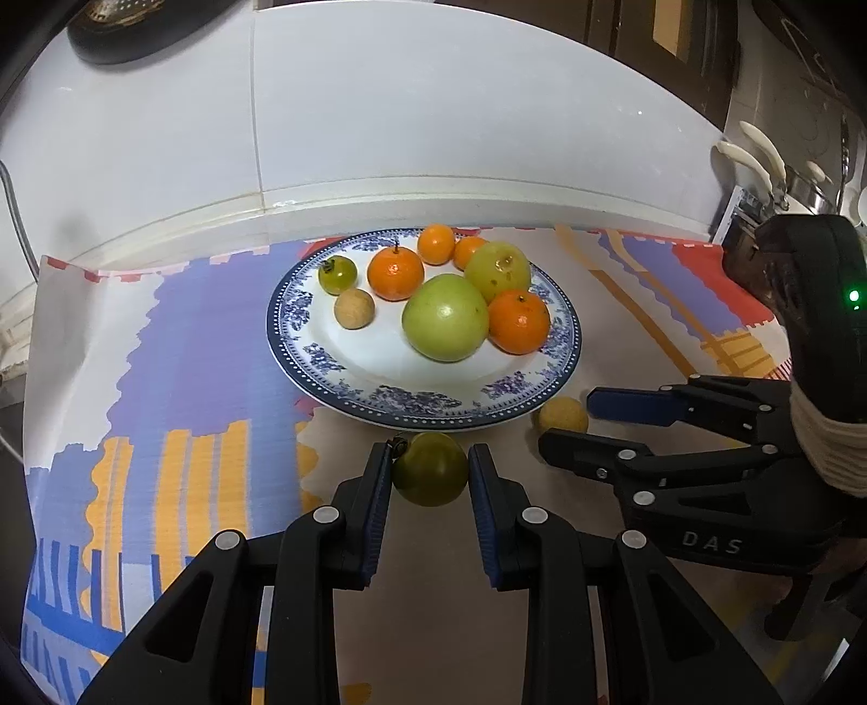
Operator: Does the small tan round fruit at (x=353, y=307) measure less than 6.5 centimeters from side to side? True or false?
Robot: true
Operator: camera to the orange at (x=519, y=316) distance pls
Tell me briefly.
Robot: 19.2 centimeters or so.
